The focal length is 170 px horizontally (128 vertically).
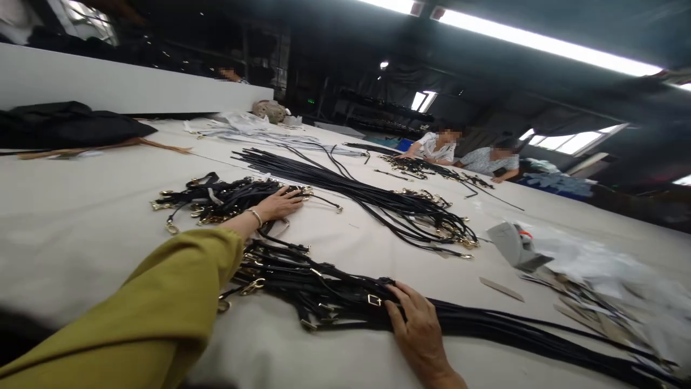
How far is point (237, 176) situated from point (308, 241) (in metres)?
0.430

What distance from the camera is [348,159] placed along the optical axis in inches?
42.35

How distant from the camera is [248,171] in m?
0.684

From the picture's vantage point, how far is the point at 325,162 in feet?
3.100

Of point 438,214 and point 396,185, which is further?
point 396,185

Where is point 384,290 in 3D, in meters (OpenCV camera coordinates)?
(0.093, 0.292, 0.356)

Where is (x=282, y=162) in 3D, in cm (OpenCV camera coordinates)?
(-28.7, -16.5, 82.0)

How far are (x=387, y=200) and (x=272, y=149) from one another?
2.366 ft

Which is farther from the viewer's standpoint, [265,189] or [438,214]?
[438,214]

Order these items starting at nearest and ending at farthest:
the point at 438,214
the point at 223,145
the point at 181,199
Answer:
the point at 181,199 < the point at 438,214 < the point at 223,145

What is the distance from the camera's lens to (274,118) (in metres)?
1.485

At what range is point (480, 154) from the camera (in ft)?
5.870

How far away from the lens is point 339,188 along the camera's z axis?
70.1 cm

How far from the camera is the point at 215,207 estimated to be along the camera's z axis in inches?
18.02

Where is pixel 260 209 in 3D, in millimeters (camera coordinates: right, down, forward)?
(-204, 74, 420)

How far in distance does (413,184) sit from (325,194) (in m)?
0.599

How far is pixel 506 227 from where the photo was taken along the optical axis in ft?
2.125

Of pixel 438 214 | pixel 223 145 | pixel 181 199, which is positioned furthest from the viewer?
pixel 223 145

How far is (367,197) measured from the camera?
2.265ft

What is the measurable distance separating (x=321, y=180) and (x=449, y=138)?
4.728ft

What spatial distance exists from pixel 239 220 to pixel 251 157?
0.572 meters

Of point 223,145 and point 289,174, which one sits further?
point 223,145

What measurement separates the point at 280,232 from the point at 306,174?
0.403m
